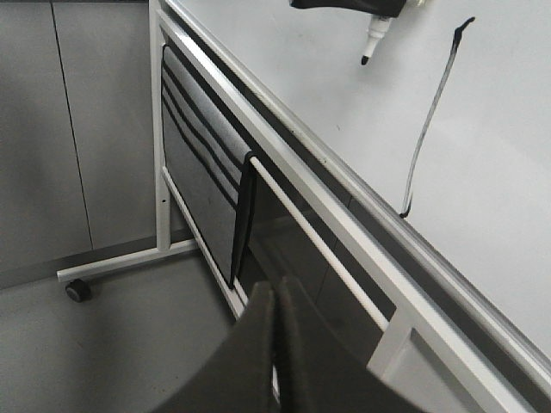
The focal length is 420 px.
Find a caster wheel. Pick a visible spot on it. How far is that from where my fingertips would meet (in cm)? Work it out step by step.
Where the fingertips would meet: at (281, 311), depth ≈ 11.7 cm
Caster wheel: at (77, 288), depth ≈ 119.8 cm
Ahead = object depth - fingertip depth = 119.8 - 11.7 = 108.1 cm
Right of the fingertips ≈ -56.8 cm
Down from the fingertips ≈ 22.5 cm
Straight-line distance = √(ahead² + right² + down²) = √(108.1² + (-56.8)² + 22.5²) = 124.2 cm
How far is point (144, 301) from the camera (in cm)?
123.2
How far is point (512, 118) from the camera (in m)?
0.250
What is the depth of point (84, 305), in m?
1.199
